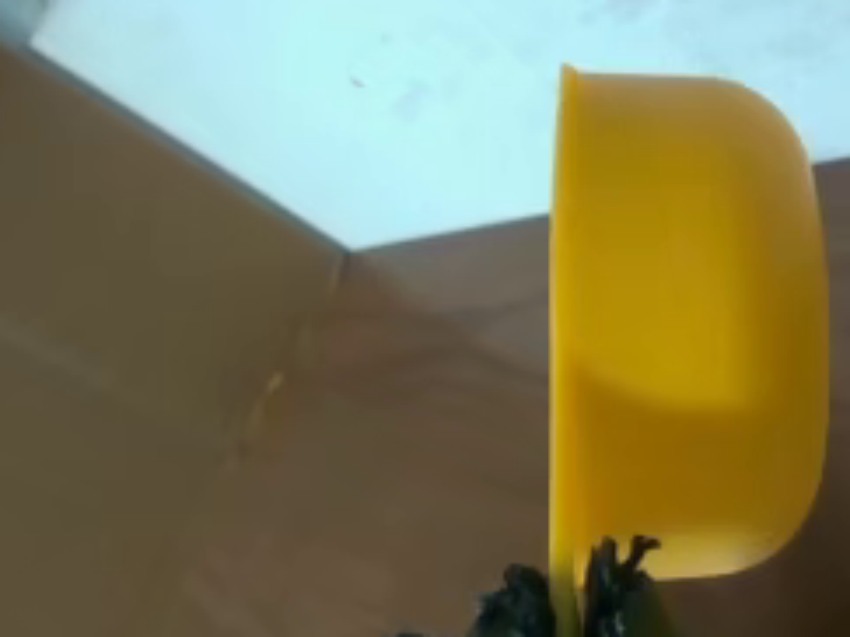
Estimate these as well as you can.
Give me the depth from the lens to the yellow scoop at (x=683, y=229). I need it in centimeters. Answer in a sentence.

From the lens, the yellow scoop at (x=683, y=229) is about 11.1 centimeters away.

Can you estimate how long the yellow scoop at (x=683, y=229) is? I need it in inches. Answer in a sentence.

Judging from the image, the yellow scoop at (x=683, y=229) is about 2.1 inches long.

